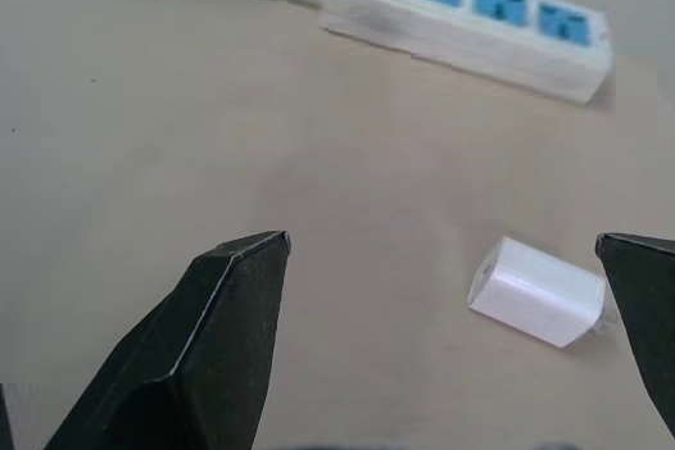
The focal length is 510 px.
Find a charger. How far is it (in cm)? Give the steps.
Position in the image: (539, 290)
Endpoints: (522, 331), (554, 257)
Size in pixels = sqrt((554 - 522)^2 + (331 - 257)^2) = 81 px
True size: about 3.5 cm
Distance from the camera = focal length * true size / size in pixels = 510 * 3.5 / 81 = 22.0 cm
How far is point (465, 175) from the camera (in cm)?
27.6
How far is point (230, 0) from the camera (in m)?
0.30
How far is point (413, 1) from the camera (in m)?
0.30
